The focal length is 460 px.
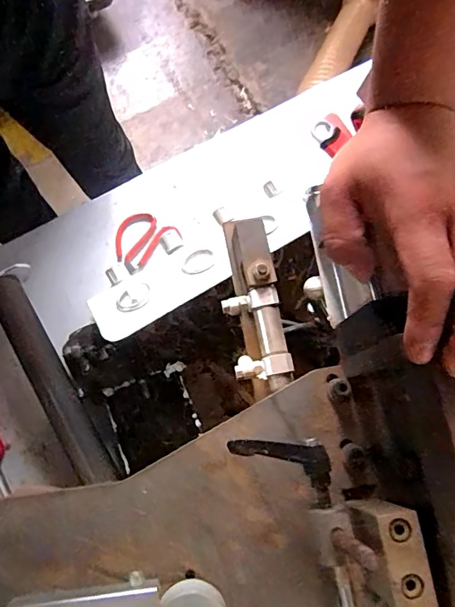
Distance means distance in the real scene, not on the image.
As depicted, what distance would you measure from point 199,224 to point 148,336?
20.1 centimetres

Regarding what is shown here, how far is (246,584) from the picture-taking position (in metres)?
0.319

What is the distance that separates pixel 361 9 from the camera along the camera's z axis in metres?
1.501

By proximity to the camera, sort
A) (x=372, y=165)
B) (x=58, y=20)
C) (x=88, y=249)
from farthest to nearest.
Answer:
(x=88, y=249), (x=58, y=20), (x=372, y=165)

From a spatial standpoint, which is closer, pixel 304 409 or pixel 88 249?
pixel 304 409

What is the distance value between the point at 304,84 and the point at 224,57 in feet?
0.951

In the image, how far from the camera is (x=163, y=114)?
1.445 m

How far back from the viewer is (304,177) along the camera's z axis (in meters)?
0.685

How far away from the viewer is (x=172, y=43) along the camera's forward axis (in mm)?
1533

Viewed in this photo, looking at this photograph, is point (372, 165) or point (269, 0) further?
point (269, 0)

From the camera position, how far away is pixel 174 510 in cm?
32.6

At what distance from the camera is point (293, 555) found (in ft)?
1.068

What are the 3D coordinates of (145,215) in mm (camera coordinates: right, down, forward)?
(-132, -138, 721)

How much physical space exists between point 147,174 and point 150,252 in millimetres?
134

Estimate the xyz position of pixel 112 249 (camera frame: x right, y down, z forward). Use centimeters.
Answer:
(-17.9, -8.3, 70.6)

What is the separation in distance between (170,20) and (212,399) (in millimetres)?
1418

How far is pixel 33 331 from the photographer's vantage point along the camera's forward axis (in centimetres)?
59.2

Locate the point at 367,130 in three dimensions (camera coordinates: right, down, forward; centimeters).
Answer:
(8.8, -11.0, 29.9)

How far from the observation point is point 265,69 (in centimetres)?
151.2

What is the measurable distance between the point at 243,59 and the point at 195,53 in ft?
0.529

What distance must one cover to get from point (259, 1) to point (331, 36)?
0.974ft

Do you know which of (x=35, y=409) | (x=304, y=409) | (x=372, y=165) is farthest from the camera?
(x=35, y=409)
